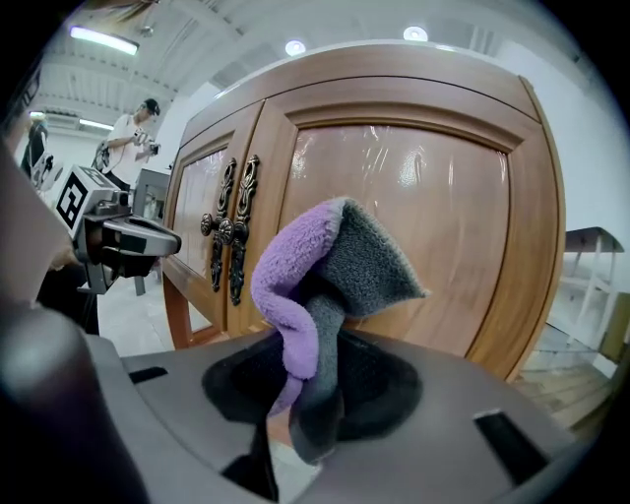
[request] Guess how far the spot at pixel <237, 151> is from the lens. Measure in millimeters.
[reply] Approximately 128mm.
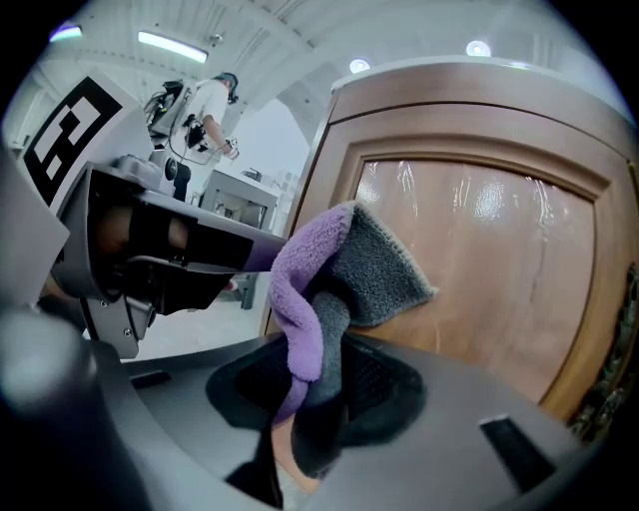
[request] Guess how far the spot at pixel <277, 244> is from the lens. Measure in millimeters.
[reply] Approximately 106mm.
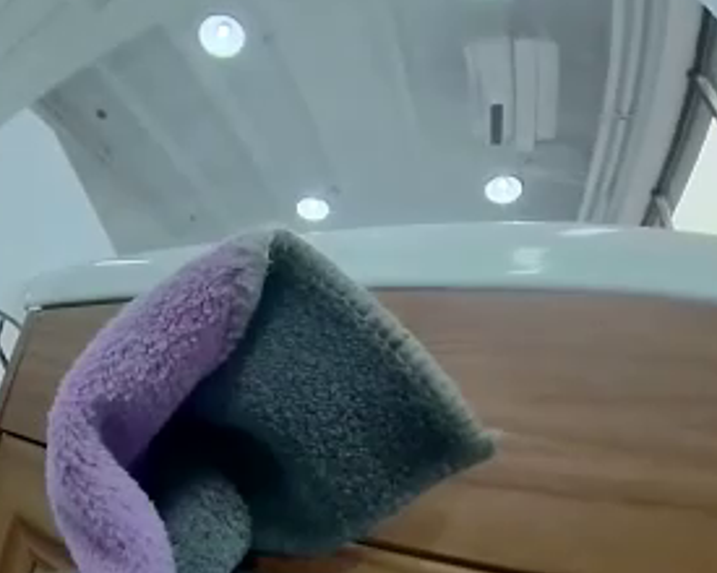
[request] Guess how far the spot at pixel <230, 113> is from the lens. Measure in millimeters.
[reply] Approximately 4831mm.
